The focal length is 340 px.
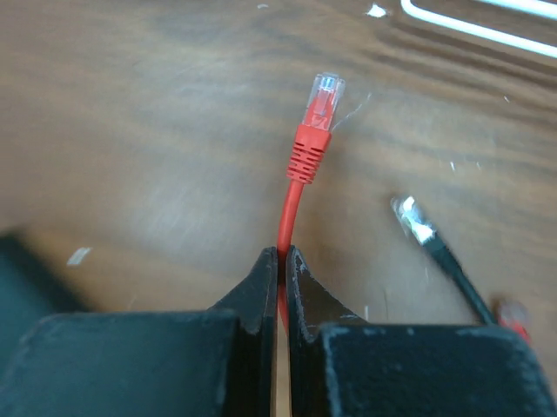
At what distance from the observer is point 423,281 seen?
17.7 cm

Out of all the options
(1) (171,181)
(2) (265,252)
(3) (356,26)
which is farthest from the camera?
(1) (171,181)

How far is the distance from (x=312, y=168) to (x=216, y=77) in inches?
3.07

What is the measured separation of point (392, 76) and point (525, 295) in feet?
0.423

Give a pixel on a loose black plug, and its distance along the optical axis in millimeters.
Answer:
(414,218), 161 millimeters

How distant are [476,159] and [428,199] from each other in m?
0.029

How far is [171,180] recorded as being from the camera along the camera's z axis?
184 mm

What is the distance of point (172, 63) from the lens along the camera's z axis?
0.173 m

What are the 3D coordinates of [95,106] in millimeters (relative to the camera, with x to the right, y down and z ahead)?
(-102, -58, 182)

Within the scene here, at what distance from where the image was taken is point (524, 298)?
17.2cm

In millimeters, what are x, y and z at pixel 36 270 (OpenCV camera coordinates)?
(-140, 32, 190)

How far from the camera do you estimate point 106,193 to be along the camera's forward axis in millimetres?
190

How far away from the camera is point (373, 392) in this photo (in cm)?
3.0

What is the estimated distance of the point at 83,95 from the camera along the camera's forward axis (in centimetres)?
18.1

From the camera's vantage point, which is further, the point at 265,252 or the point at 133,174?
the point at 133,174

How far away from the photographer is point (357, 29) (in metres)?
0.160

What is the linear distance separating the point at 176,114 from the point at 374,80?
101 mm

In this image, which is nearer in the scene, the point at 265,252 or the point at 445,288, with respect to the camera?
the point at 265,252
